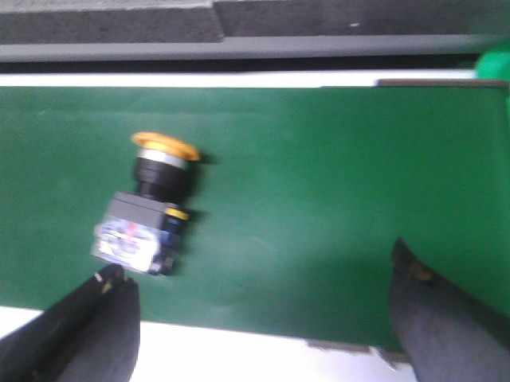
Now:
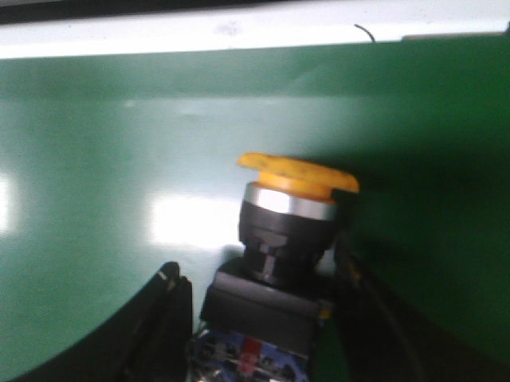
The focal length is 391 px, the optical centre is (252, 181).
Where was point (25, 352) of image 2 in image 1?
[77, 268]
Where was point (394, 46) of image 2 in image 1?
[317, 90]
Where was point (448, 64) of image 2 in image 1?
[344, 100]
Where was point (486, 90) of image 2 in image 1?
[364, 114]
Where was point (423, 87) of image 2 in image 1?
[331, 112]
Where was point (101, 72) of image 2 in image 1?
[147, 96]
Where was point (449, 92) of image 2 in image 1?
[345, 115]
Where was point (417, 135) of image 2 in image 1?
[328, 137]
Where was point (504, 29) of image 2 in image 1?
[375, 85]
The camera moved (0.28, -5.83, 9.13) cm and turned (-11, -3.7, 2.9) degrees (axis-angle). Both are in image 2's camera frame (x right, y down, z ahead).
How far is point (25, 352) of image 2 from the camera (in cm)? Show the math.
Same point in image 1: (77, 268)
Lens distortion: small
Corrected for the turn = (77, 268) rotated by (11, 3.7, -2.9) degrees = (113, 198)
Disparity in y = 198 − 352 = -154 px
Pixels from centre = 198 − 181 = 17 px
Depth = (focal length × move down − pixels from centre × move ahead) ÷ disparity = (391 × (-5.83) − 17 × 9.13) ÷ (-154) = (-2279.53 − 155.21) ÷ (-154) = -2434.74 ÷ (-154) = 15.8 cm
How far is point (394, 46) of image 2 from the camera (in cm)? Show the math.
Same point in image 1: (317, 90)
Lens distortion: small
Corrected for the turn = (317, 90) rotated by (11, 3.7, -2.9) degrees = (342, 0)
Disparity in x = 342 − 394 = -52 px
Pixels from centre = 342 − 252 = 90 px
Depth = (focal length × move right − pixels from centre × move ahead) ÷ disparity = (391 × 0.28 − 90 × 9.13) ÷ (-52) = (109.48 − 821.7) ÷ (-52) = -712.22 ÷ (-52) = 13.7 cm
